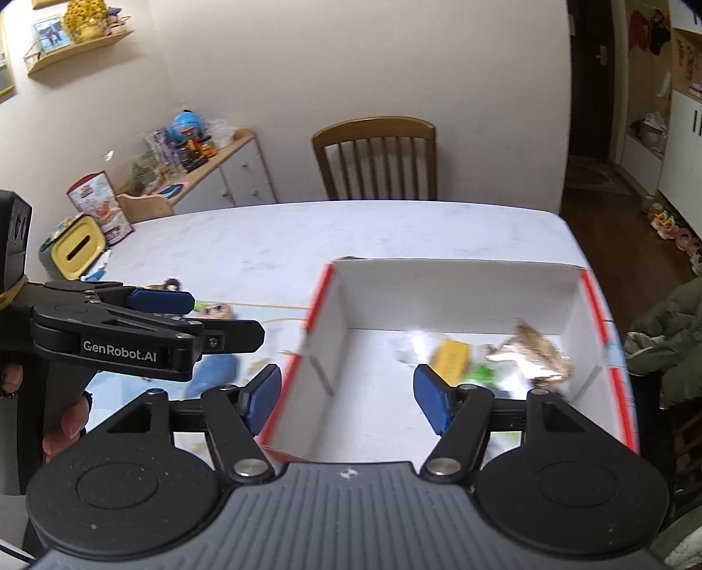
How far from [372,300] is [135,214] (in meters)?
0.897

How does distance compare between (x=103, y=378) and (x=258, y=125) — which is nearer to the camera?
(x=103, y=378)

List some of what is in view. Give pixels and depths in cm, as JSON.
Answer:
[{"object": "open cardboard box", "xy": [461, 303], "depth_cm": 34.7}, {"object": "wooden chair", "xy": [375, 162], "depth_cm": 117.0}]

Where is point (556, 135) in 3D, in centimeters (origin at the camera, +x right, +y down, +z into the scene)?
(80.0, -60.1, 96.1)

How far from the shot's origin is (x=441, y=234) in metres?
0.529

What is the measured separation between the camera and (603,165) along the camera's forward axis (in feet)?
6.788

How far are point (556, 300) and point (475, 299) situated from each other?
0.095 metres

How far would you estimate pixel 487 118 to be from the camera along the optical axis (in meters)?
1.006

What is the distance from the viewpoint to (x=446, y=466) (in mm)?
56

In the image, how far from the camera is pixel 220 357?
0.425 meters

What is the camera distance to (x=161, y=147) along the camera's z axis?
3.485ft

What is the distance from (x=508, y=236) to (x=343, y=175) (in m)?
0.841

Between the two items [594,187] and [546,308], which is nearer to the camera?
[546,308]

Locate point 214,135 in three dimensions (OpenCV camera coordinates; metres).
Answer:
(-0.526, -0.624, 1.121)

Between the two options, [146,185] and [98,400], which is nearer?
[98,400]

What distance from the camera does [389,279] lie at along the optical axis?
0.349 meters

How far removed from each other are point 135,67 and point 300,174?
90.3cm

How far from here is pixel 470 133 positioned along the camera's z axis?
106.7 cm
